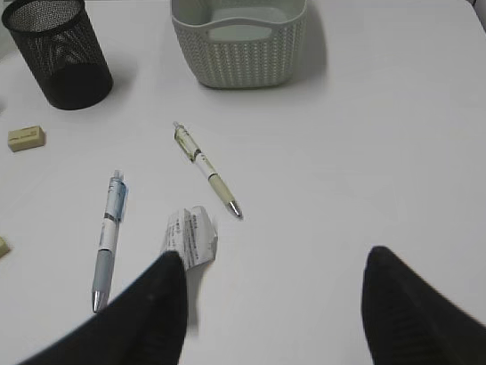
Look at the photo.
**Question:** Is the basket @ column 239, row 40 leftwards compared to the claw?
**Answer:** yes

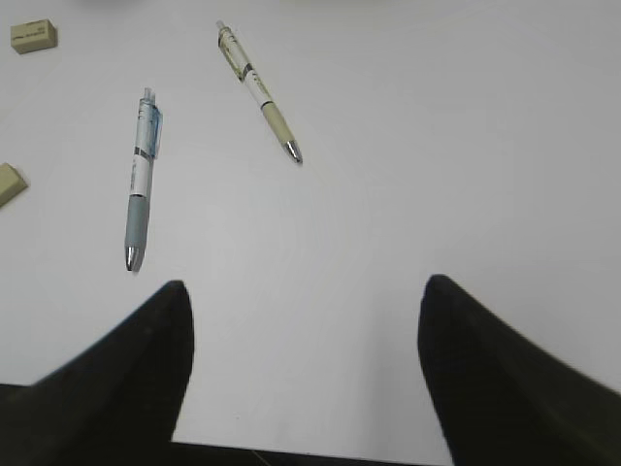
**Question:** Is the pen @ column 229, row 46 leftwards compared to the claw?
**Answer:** yes

